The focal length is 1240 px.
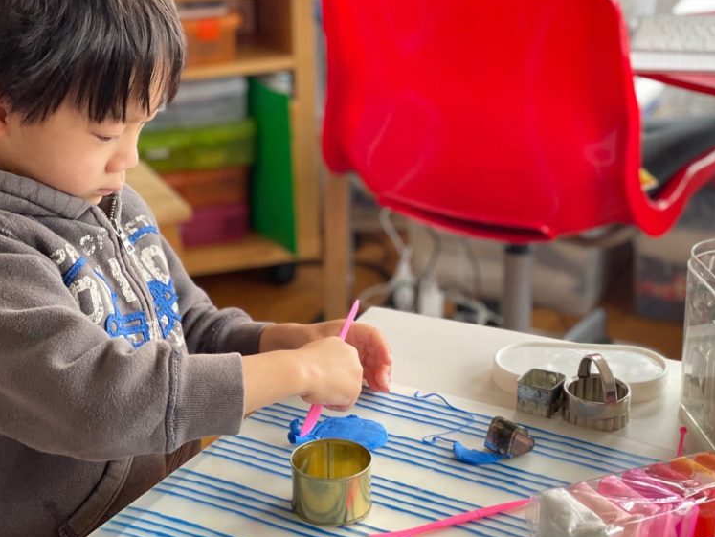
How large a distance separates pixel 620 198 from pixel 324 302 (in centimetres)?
95

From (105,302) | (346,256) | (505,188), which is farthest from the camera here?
(346,256)

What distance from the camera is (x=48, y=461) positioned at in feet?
3.26

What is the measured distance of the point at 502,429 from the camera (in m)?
0.97

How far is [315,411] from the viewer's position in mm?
992

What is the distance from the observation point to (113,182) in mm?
990

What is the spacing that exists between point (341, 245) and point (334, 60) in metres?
0.55

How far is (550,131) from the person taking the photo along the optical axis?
1.73m

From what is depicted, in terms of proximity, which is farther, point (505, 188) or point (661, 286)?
point (661, 286)

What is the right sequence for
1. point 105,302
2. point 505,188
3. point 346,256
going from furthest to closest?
1. point 346,256
2. point 505,188
3. point 105,302

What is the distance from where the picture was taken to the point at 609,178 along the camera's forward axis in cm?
175

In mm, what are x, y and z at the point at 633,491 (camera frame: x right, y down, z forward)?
(186, 151, 835)

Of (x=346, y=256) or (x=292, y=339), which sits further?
(x=346, y=256)

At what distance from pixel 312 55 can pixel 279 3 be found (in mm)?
140

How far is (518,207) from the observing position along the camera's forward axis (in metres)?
1.81

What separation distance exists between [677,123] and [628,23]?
0.22m

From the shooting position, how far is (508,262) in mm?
2039

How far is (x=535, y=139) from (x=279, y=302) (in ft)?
3.57

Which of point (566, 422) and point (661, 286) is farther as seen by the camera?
point (661, 286)

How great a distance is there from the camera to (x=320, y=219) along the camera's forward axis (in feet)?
9.67

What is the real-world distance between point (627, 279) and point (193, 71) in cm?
108

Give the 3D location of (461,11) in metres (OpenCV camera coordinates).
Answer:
(0.14, -0.35, 1.70)

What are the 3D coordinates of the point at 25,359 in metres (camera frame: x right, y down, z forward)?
(-0.23, 0.06, 0.85)
